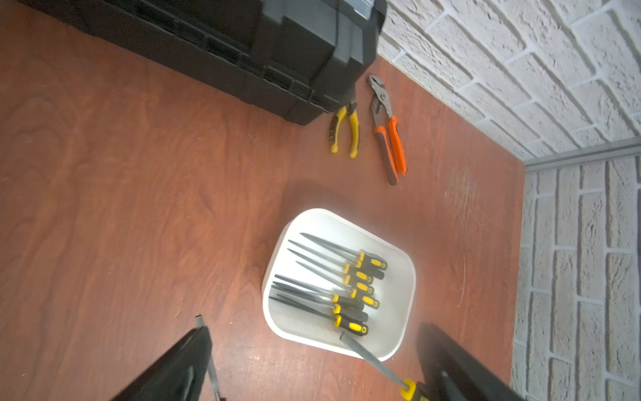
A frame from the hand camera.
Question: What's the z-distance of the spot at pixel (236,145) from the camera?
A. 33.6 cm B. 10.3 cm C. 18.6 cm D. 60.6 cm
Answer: A

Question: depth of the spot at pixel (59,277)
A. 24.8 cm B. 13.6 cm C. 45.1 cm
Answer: A

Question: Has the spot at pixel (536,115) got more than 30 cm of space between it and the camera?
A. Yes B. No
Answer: A

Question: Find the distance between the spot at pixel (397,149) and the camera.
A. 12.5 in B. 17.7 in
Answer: B

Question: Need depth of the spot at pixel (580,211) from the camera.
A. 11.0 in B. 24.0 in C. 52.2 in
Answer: B

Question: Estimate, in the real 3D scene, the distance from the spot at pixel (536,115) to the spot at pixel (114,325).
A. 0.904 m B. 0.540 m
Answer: A

